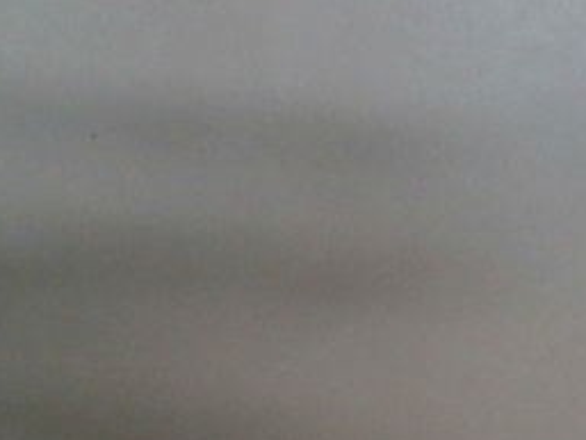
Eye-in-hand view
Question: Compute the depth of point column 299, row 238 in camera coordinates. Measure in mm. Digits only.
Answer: 585

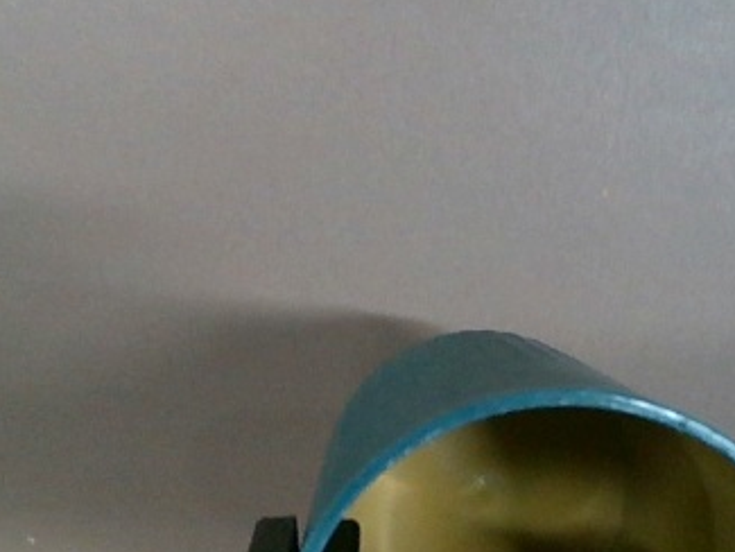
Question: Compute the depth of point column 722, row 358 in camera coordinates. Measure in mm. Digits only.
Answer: 255

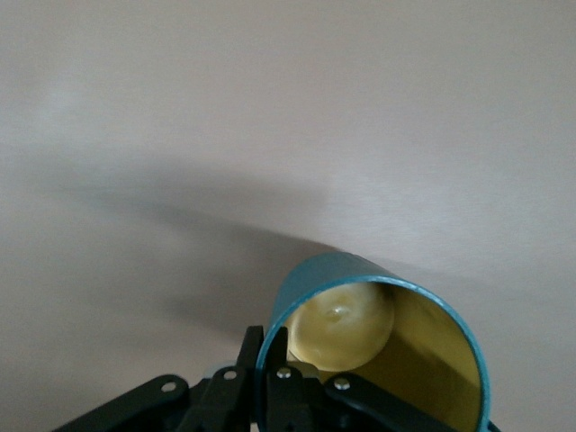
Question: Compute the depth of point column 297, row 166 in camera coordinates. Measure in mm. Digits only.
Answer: 235

